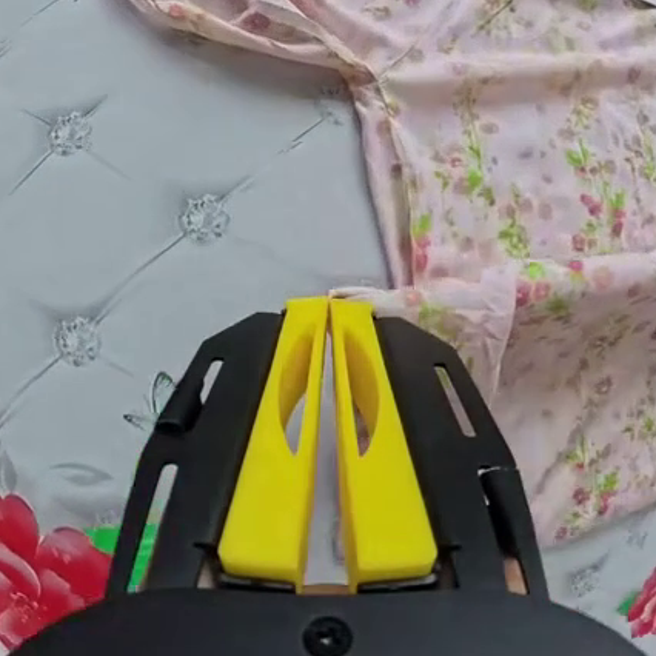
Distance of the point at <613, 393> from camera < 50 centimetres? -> Yes
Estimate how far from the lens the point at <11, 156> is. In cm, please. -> 24 centimetres
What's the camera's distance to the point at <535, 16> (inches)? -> 11 inches
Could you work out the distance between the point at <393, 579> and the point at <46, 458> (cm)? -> 28 centimetres
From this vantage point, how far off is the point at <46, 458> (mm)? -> 250 millimetres
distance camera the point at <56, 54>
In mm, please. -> 234 millimetres
